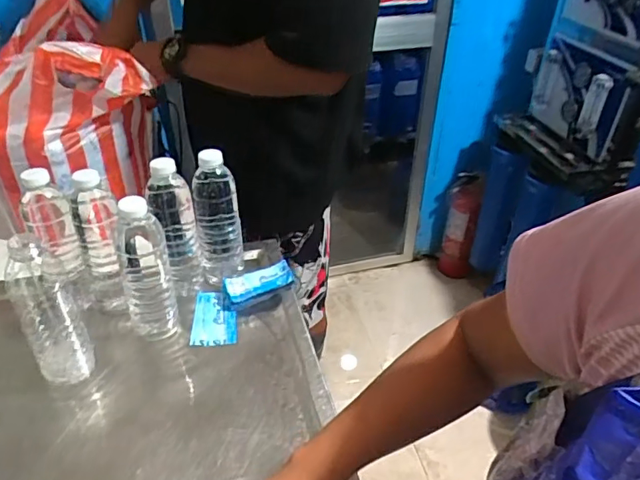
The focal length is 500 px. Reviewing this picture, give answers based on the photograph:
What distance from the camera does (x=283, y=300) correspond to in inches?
29.21

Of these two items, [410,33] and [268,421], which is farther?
[410,33]

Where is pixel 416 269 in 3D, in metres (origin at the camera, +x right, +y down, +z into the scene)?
(0.415, 0.127, 2.145)

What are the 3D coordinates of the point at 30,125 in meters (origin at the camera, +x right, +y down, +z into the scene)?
(-0.464, -0.184, 0.802)

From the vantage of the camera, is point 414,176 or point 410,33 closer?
point 410,33

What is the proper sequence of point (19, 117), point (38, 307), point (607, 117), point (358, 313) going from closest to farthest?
point (38, 307), point (19, 117), point (607, 117), point (358, 313)

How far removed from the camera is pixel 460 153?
194.0cm

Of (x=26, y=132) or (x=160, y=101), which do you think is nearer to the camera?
(x=26, y=132)

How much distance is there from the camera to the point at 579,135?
146.3cm

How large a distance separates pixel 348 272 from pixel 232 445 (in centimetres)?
154.4

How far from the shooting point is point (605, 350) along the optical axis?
0.286m

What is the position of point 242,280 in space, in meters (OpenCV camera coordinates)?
(-0.117, 0.062, 0.753)

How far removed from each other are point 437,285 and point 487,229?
12.19 inches

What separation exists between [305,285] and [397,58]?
1713 millimetres

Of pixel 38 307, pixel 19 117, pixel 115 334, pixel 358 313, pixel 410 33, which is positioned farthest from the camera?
pixel 358 313

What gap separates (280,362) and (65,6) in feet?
2.565

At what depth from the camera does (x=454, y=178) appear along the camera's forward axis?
2.004m

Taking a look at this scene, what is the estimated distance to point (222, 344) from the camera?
2.240 feet

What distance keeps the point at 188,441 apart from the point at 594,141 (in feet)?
4.402

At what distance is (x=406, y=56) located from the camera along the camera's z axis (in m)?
2.521

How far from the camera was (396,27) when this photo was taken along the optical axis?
5.254 ft

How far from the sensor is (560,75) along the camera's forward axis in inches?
61.02

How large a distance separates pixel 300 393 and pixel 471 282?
1.646m
